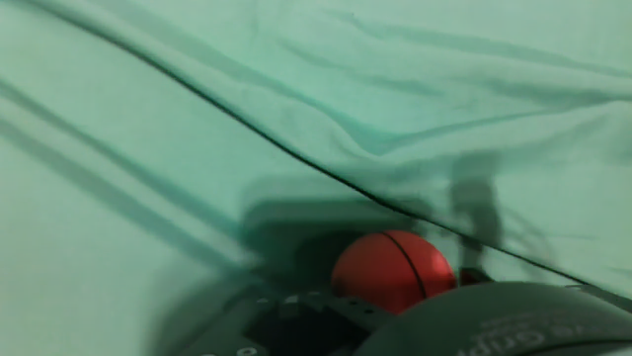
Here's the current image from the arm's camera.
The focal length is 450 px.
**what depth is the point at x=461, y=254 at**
Its depth is about 247 millimetres.

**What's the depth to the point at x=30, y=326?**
211 millimetres, roughly.

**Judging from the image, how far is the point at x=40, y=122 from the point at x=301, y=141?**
Straight line: 120 millimetres.

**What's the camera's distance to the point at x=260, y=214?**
I'd say 226 millimetres.

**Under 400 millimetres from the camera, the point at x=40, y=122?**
yes

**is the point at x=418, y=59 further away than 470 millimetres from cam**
no

